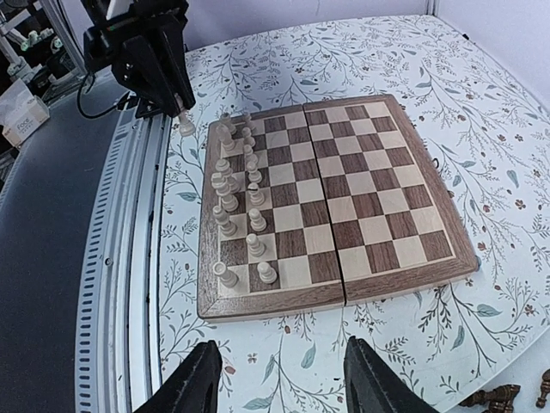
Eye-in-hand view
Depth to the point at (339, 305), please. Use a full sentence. From where the picture was taken, the point at (339, 305) is about 26.0 centimetres away.
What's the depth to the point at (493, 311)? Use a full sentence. The estimated depth of the point at (493, 311) from the camera is 23.6 centimetres.
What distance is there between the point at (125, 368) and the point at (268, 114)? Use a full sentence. The straight-line distance between the point at (125, 368) and the point at (268, 114) is 38.0 centimetres.
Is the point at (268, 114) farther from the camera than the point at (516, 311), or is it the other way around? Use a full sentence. In terms of distance to the camera, between the point at (268, 114) and the point at (516, 311) the larger belongs to the point at (268, 114).
